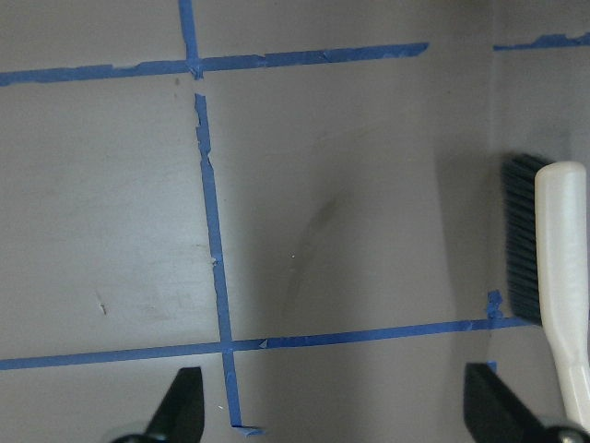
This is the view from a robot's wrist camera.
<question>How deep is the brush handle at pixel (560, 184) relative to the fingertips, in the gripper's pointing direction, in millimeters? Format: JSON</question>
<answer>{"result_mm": 162}</answer>
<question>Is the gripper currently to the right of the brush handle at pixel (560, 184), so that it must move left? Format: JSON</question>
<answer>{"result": false}</answer>
